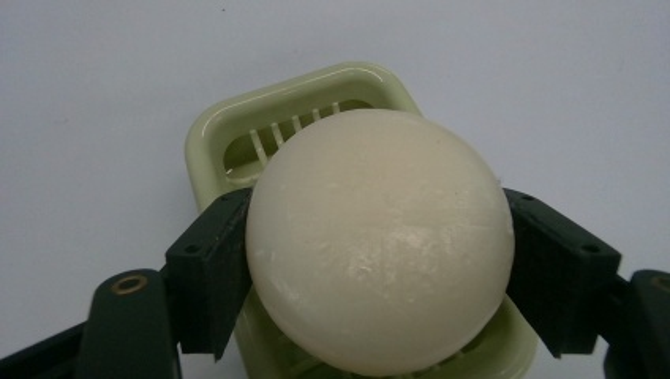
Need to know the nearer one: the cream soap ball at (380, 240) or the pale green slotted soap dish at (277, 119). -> The cream soap ball
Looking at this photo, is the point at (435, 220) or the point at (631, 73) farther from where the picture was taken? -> The point at (631, 73)
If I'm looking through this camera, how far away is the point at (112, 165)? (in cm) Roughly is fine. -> 15 centimetres
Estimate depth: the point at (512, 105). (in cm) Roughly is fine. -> 17 centimetres
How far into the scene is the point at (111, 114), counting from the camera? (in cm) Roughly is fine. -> 16 centimetres
